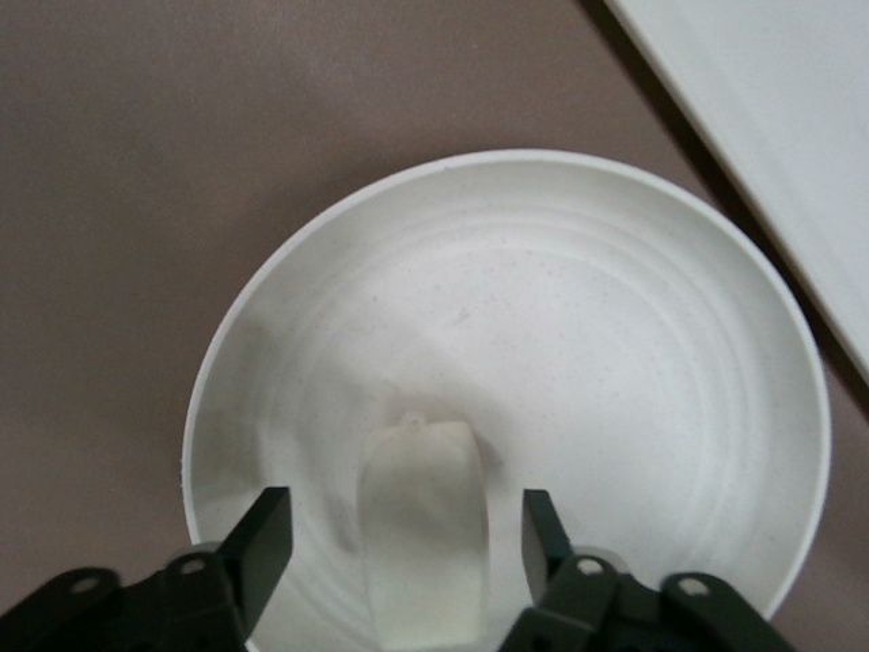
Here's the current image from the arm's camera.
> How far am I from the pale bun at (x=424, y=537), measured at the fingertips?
1.7 centimetres.
